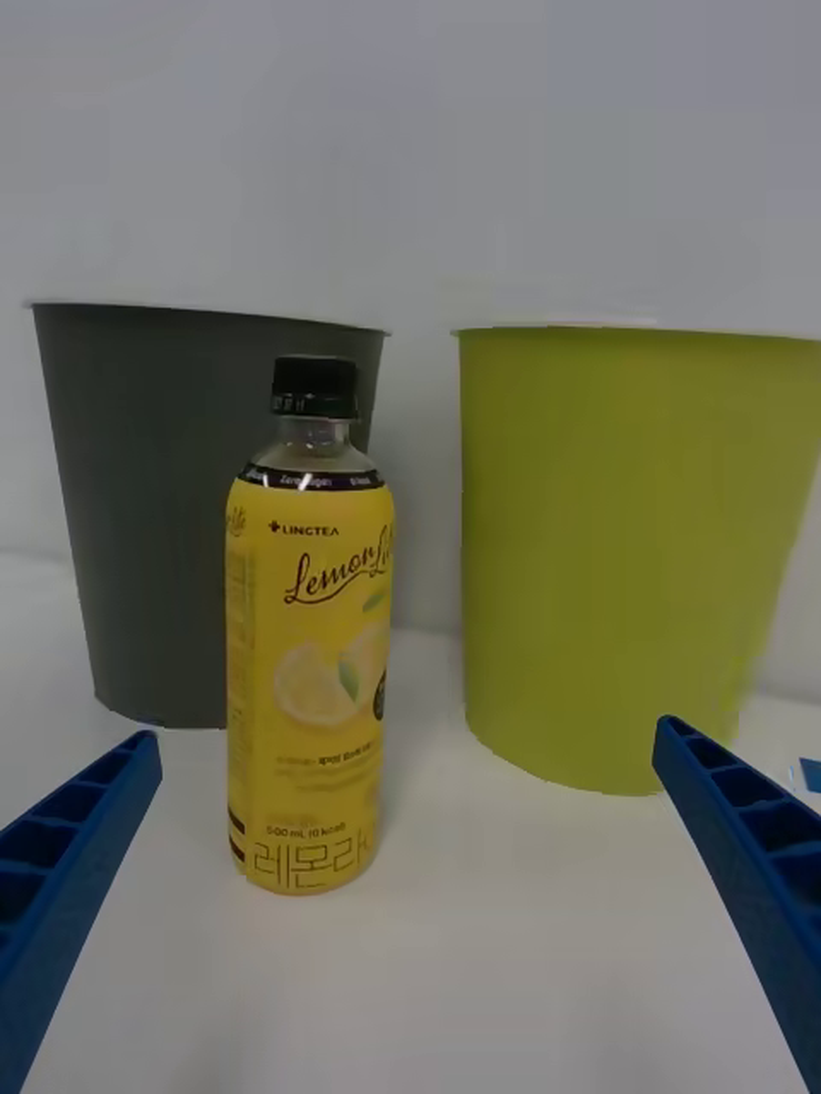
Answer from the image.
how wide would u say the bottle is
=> 2.4 inches
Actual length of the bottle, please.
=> 8.0 inches
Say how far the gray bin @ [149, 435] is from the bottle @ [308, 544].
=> 5.9 inches
